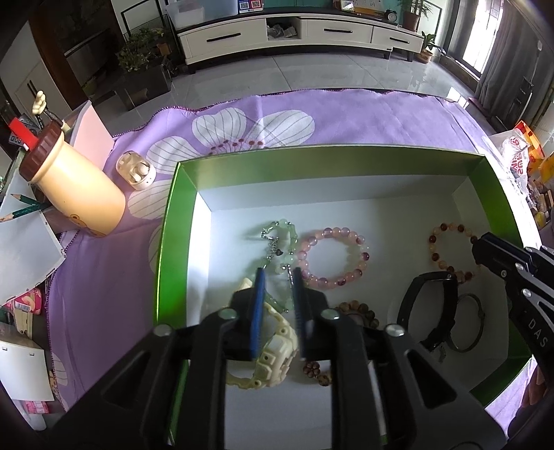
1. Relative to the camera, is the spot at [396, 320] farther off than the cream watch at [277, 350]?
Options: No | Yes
Yes
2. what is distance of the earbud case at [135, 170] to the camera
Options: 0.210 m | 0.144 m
0.210 m
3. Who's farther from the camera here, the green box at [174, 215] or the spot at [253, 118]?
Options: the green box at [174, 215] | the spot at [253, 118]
the spot at [253, 118]
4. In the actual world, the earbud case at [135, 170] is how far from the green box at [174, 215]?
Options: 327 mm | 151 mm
151 mm
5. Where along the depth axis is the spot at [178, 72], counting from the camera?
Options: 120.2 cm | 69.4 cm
120.2 cm
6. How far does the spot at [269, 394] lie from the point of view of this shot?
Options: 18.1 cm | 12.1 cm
12.1 cm
